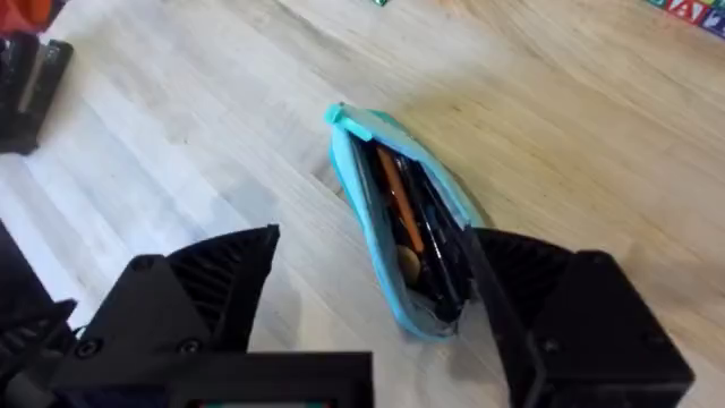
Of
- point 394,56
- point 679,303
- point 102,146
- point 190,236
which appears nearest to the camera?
point 679,303

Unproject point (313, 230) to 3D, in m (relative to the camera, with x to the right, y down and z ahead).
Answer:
(-0.058, 0.035, 0.445)

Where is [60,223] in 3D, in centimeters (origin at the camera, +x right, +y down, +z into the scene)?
(-42.7, 3.6, 57.6)

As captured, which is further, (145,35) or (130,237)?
(145,35)

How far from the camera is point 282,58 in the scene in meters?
0.498

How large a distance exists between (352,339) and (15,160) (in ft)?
1.976

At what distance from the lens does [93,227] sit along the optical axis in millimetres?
554

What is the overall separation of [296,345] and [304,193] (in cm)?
16.0

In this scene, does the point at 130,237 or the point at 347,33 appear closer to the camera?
the point at 347,33

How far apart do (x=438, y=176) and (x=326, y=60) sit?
24.3 centimetres

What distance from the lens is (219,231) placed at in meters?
0.485

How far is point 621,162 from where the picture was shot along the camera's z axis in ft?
1.175

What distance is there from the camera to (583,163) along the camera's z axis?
0.368 m

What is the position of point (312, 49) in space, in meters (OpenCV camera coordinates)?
(-0.065, -0.174, 0.486)

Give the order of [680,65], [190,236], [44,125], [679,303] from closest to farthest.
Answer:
[679,303]
[680,65]
[190,236]
[44,125]

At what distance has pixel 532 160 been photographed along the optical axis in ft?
1.254

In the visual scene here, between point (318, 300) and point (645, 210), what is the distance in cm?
31.0

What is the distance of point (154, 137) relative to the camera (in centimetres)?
54.5

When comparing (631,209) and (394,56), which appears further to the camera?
(394,56)

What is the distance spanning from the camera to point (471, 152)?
402 mm

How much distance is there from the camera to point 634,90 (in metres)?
0.364

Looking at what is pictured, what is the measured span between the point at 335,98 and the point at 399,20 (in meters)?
0.108

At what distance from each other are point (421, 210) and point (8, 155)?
2.189ft
